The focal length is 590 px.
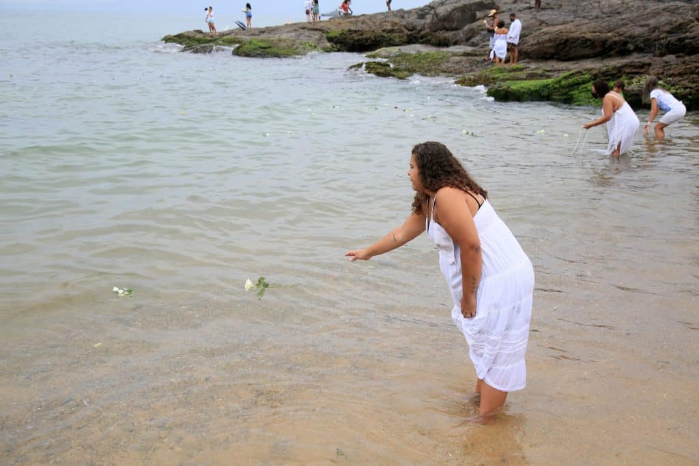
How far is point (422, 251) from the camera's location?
6.47 metres

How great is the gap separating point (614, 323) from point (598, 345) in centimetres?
43

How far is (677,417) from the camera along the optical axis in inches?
140

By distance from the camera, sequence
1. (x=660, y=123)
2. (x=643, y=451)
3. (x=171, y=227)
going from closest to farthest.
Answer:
1. (x=643, y=451)
2. (x=171, y=227)
3. (x=660, y=123)

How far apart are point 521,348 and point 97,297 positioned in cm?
378

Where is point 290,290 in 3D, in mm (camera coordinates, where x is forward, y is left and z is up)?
(5488, 548, -539)

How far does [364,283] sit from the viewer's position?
5.67m

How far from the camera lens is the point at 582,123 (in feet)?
48.0

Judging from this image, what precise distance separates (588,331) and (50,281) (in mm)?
4815

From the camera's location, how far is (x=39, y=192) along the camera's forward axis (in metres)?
8.27

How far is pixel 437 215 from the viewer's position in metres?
3.38

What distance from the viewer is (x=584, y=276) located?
5.66 m

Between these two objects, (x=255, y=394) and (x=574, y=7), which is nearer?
(x=255, y=394)

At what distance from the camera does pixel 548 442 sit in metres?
3.42

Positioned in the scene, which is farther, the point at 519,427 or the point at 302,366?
the point at 302,366

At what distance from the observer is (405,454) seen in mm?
3340

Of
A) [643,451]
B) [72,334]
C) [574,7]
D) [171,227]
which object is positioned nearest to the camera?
[643,451]

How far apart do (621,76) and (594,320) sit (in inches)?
584

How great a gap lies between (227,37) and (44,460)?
36157mm

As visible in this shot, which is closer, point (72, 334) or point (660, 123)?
point (72, 334)

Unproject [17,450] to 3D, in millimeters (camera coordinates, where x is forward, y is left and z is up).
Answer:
(3408, 1914, -1255)

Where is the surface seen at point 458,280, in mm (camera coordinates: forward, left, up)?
(3500, -644, -283)

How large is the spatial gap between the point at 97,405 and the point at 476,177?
22.9ft
